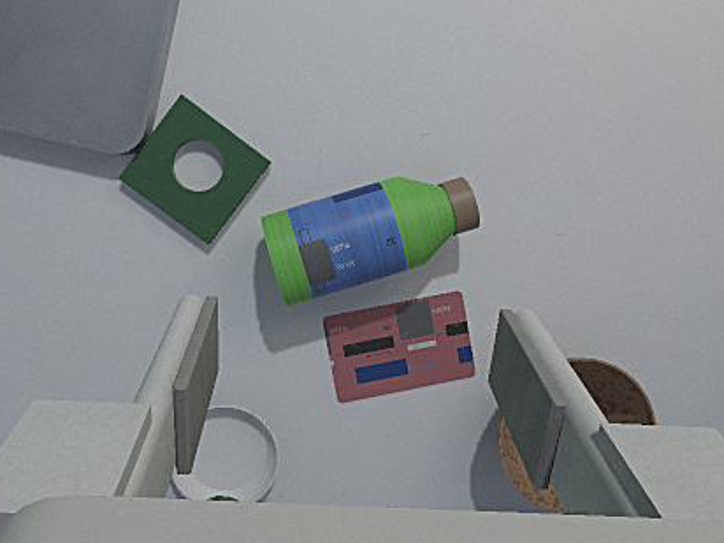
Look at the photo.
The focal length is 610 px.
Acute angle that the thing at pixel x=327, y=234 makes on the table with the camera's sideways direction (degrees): 16
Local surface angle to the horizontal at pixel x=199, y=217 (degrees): 0
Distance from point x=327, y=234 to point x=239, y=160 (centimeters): 7.4
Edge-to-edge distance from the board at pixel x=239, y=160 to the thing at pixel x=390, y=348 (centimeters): 8.1
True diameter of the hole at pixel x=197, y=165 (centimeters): 3.0
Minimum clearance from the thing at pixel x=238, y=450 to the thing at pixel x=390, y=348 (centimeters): 4.3
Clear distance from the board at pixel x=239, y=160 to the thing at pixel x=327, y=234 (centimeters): 1.8
